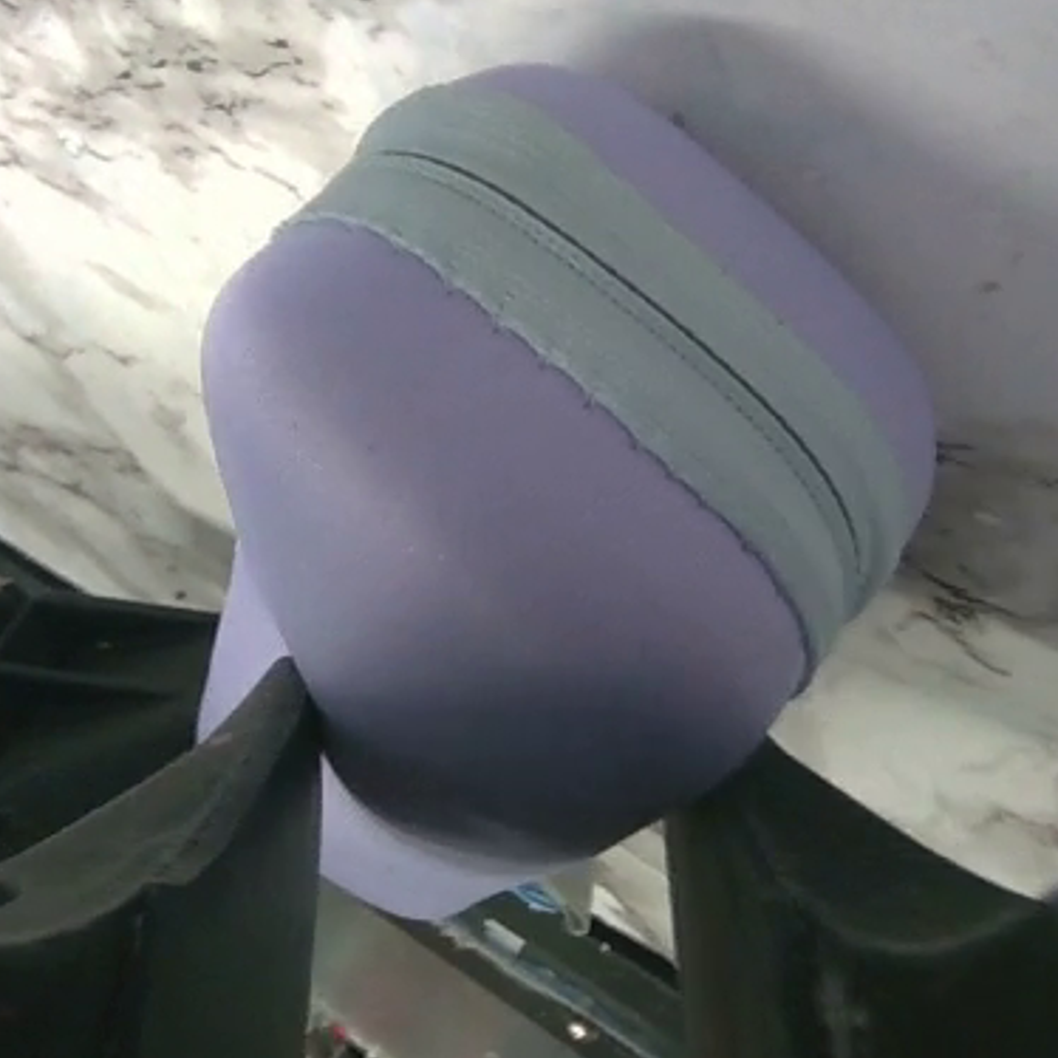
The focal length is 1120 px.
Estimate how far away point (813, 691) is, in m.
0.177
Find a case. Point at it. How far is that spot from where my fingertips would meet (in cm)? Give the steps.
Where the fingertips would meet: at (510, 682), depth ≈ 14.9 cm
Case: at (550, 502), depth ≈ 9.5 cm
Ahead = object depth − fingertip depth = 9.5 − 14.9 = -5.4 cm
Right of the fingertips ≈ 0.6 cm
Down from the fingertips ≈ -2.2 cm
Distance = √(ahead² + right² + down²) = √((-5.4)² + 0.6² + (-2.2)²) = 5.9 cm
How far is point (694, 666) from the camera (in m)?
0.098
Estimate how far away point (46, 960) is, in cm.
4.2
